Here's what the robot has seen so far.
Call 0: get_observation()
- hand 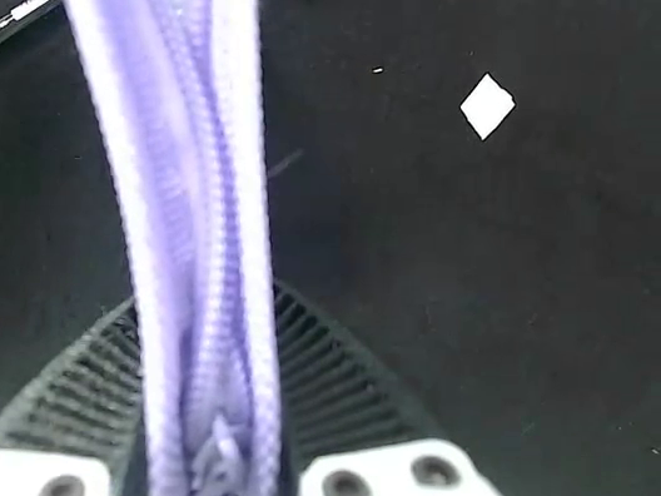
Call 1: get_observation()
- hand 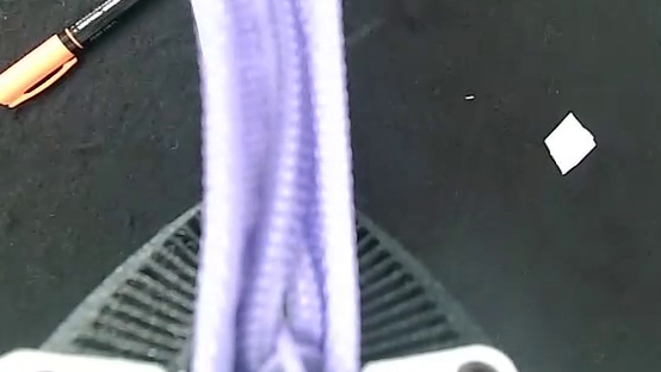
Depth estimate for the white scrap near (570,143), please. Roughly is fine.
Approximately 26 cm
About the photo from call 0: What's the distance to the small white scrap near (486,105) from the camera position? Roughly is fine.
Approximately 27 cm
